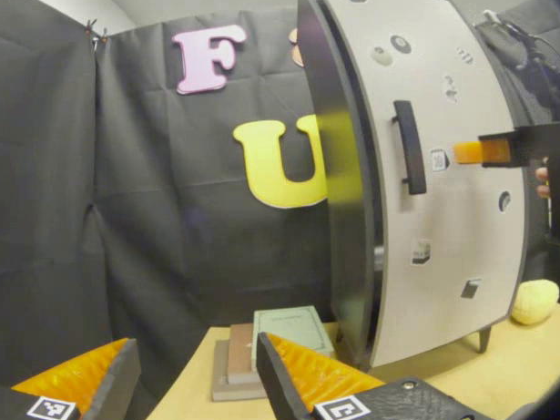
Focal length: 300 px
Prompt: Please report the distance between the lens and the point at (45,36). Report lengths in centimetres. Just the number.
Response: 60.7

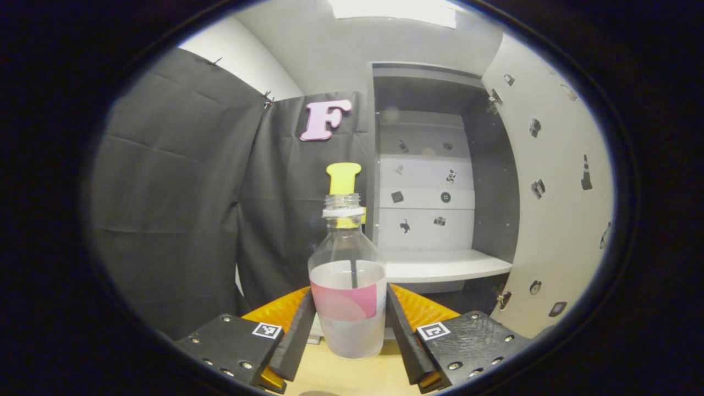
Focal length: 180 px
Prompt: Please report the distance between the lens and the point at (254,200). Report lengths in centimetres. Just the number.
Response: 89.2

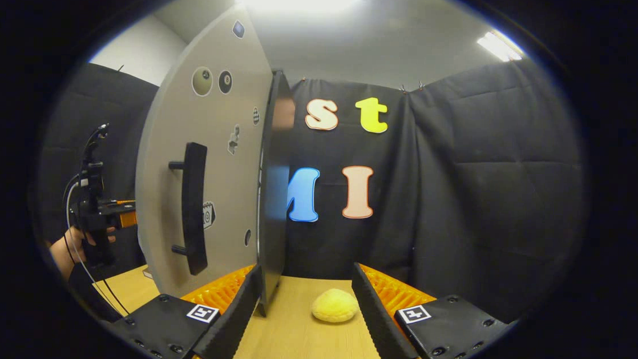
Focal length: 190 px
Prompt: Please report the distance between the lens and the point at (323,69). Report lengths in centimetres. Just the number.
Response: 122.2

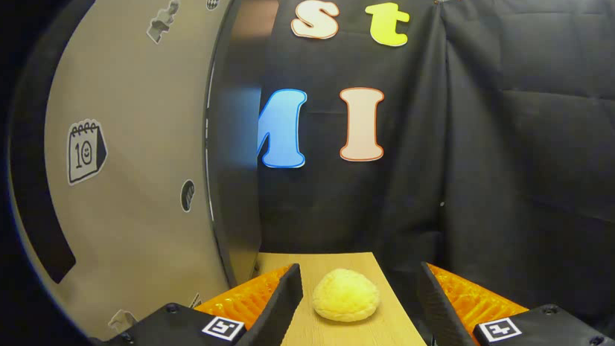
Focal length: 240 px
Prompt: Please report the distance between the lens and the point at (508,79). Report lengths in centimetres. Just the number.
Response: 51.0

